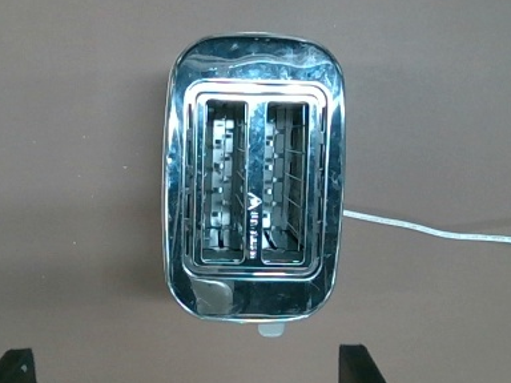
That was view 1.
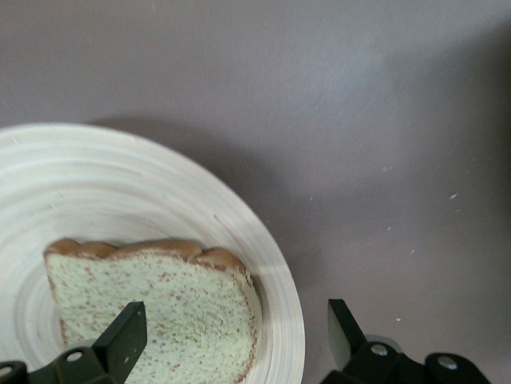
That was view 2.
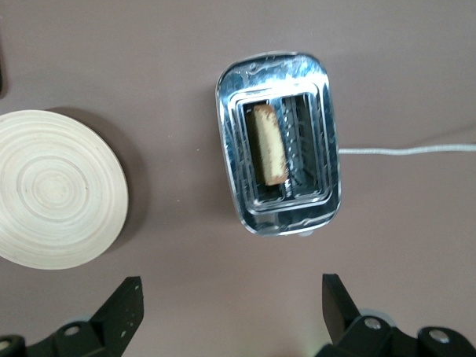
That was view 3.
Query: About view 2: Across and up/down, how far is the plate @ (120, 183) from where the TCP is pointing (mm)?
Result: The sideways and vertical offset from the gripper's axis to the plate @ (120, 183) is 78 millimeters to the left and 61 millimeters up.
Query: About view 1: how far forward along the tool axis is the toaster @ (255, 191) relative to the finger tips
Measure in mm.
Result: The axial distance from the jaws to the toaster @ (255, 191) is 283 millimeters.
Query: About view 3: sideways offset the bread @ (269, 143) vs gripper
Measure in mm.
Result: The off-center distance of the bread @ (269, 143) from the gripper centerline is 32 millimeters to the right.
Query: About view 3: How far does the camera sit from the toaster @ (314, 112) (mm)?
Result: Relative to the camera, the toaster @ (314, 112) sits at a depth of 408 millimeters.
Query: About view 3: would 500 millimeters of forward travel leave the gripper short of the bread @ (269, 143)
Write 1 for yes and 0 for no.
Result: 0
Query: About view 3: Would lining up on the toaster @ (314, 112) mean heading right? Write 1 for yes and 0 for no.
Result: 1
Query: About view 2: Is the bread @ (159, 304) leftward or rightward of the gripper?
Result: The lateral correction needed for the bread @ (159, 304) is to the left.
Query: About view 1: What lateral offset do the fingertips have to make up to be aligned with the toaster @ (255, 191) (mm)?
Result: The side offset from the fingertips to the toaster @ (255, 191) works out to 42 millimeters to the right.
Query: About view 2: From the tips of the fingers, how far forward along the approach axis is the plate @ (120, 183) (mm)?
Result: The approach-axis offset between the TCP and the plate @ (120, 183) is 45 millimeters.
